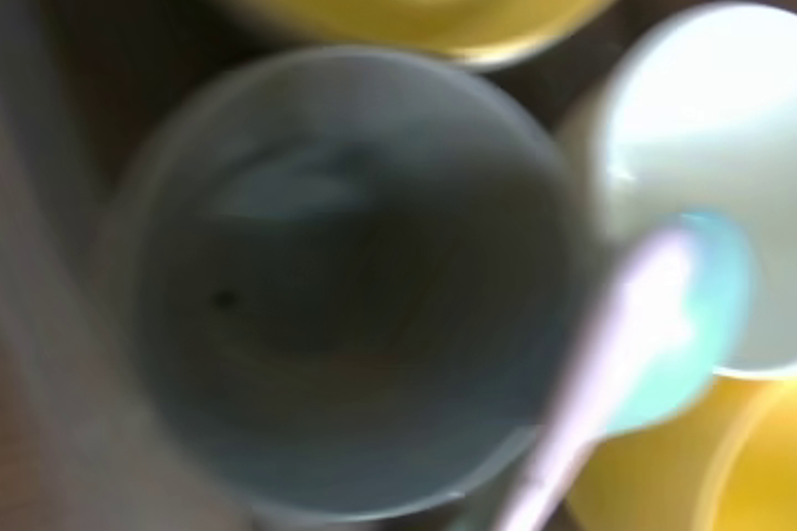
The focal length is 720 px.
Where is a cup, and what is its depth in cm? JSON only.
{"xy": [344, 275], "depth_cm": 19.5}
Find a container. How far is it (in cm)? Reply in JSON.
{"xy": [38, 36], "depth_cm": 17.1}
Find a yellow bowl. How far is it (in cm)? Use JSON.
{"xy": [791, 483], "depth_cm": 19.9}
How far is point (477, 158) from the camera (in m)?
0.13
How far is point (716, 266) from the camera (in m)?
0.13
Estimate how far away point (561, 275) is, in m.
0.12
